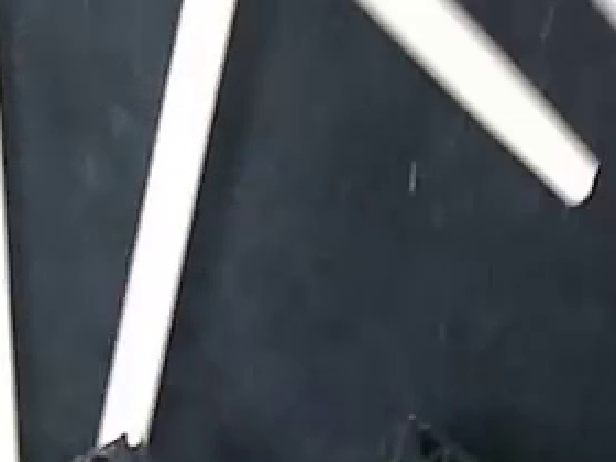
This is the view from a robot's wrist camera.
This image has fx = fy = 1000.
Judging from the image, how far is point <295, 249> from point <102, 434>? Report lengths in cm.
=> 3.8 centimetres.
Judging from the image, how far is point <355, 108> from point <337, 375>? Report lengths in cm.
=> 3.8 centimetres.
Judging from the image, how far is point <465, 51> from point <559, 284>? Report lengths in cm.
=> 3.7 centimetres.
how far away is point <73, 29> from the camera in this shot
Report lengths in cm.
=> 13.7 centimetres.
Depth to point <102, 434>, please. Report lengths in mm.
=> 139 millimetres.
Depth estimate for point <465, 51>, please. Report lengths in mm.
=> 148 millimetres.
